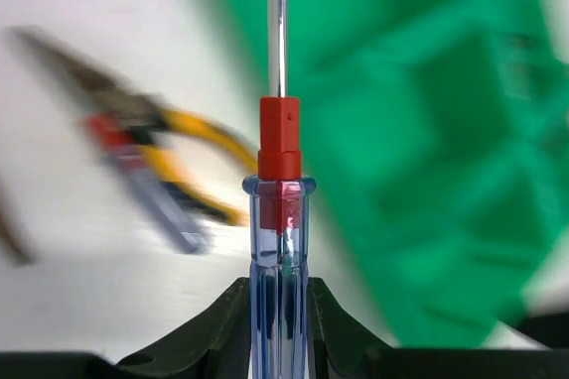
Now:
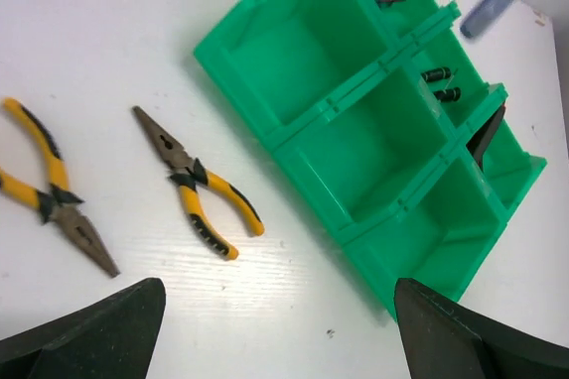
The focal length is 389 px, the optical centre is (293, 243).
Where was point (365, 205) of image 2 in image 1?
[393, 202]
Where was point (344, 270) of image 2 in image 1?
[350, 279]
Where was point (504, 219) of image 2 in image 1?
[554, 244]
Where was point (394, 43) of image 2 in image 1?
out of view
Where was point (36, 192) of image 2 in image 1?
out of view
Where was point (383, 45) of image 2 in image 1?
out of view
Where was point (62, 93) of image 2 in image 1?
out of view
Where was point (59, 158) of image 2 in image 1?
out of view
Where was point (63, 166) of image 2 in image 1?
out of view
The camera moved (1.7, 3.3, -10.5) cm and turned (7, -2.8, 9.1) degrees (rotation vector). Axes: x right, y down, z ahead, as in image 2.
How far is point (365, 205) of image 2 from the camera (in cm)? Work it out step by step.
Match in image 1: (393, 202)
Lens distortion: small
Without the rotation = (393, 202) rotated by (-7, 2.8, -9.1) degrees = (409, 232)
Parallax in x = 409 - 365 = 44 px
Pixels from centre = 409 - 293 = 116 px
Depth = (focal length · move right - pixels from centre · move ahead) / parallax = (389 · 1.7 - 116 · (-10.5)) / 44 = (661.3 - (-1218)) / 44 = 1879.3 / 44 = 42.7 cm
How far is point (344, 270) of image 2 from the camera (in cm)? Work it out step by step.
Match in image 1: (350, 279)
Lens distortion: small
Without the rotation = (350, 279) rotated by (-7, 2.8, -9.1) degrees = (380, 317)
Parallax in y = 317 - 270 = 47 px
Pixels from centre = 317 - 243 = 74 px
Depth = (focal length · move down - pixels from centre · move ahead) / parallax = (389 · 3.3 - 74 · (-10.5)) / 47 = (1283.7 - (-777)) / 47 = 2060.7 / 47 = 43.8 cm
